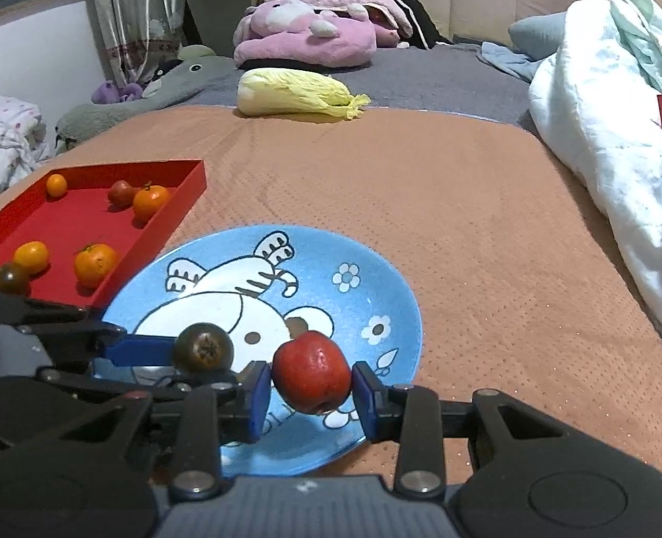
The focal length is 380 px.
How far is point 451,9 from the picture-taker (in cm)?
144.5

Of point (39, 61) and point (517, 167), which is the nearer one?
point (517, 167)

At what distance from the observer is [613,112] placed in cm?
34.7

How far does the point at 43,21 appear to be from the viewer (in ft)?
3.188

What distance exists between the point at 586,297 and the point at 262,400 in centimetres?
27.9

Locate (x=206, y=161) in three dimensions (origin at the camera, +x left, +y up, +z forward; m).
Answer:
(0.157, 0.139, 0.464)

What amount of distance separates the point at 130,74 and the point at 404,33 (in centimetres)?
114.4

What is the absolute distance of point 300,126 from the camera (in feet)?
1.736

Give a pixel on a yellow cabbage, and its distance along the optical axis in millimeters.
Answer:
(297, 92), 532 millimeters

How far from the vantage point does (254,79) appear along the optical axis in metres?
0.567

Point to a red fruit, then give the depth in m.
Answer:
(311,371), 0.133 m

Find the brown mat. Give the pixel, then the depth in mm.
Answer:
(484,216), 356 mm

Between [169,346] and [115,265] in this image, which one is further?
[115,265]

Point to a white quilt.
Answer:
(640, 164)

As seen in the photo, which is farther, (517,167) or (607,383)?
(517,167)

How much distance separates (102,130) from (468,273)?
3.534ft

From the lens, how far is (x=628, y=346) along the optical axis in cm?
22.6

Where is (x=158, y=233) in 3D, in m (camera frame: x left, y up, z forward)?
(0.152, 0.032, 0.318)

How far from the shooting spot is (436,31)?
4.313 ft

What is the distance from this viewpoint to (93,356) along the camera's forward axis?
0.177 meters

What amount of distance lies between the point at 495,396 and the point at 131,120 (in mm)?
753
